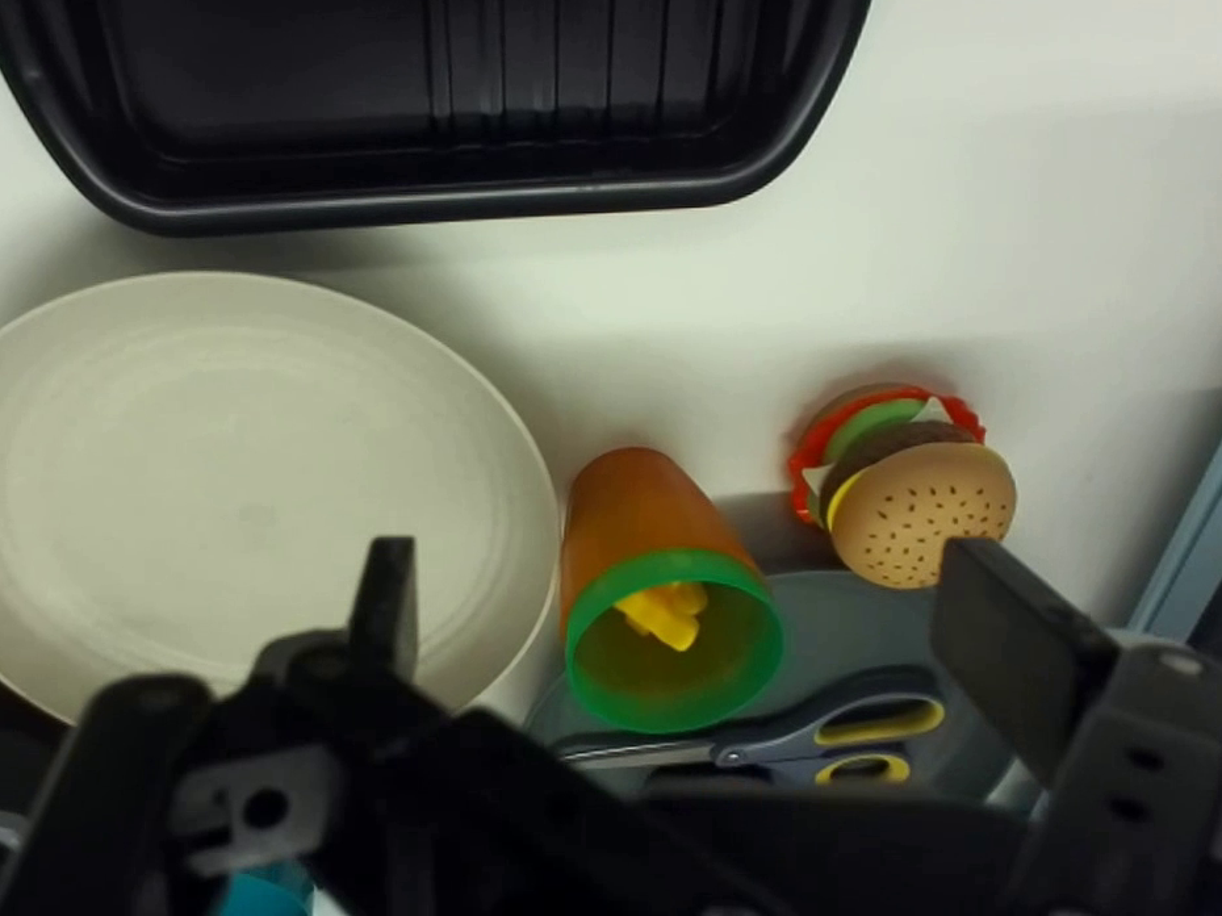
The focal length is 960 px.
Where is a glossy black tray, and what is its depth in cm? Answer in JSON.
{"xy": [429, 88], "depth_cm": 31.4}
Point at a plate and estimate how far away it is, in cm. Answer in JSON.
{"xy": [220, 469], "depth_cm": 39.2}
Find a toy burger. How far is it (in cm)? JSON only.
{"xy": [909, 494], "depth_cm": 35.1}
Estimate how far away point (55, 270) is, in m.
0.344
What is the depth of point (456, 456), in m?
0.393
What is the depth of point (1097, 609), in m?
0.471
